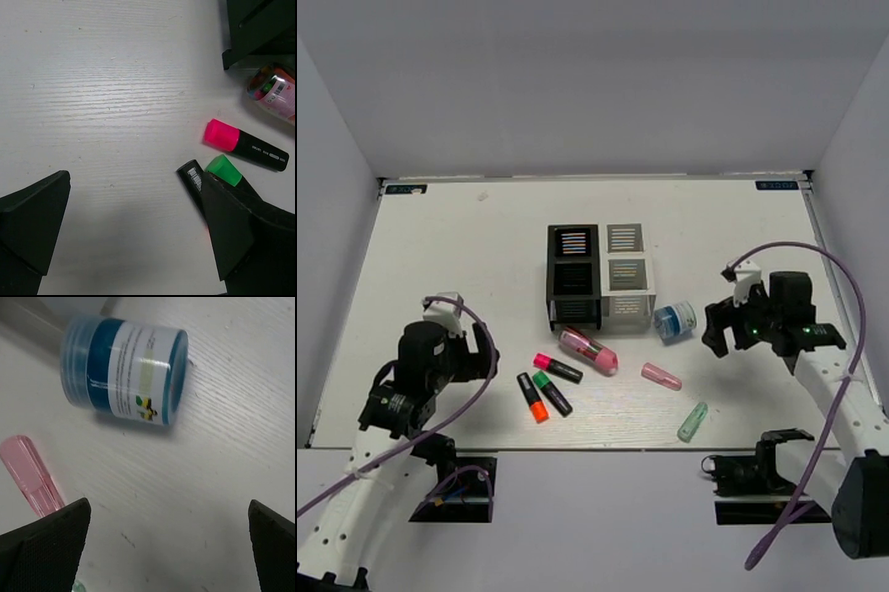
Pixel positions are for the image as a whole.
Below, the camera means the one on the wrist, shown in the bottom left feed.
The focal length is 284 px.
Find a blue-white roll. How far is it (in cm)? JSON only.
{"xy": [126, 369], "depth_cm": 16.6}
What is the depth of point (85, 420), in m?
0.23
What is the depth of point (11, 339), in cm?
23.6
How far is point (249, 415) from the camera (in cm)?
22.2
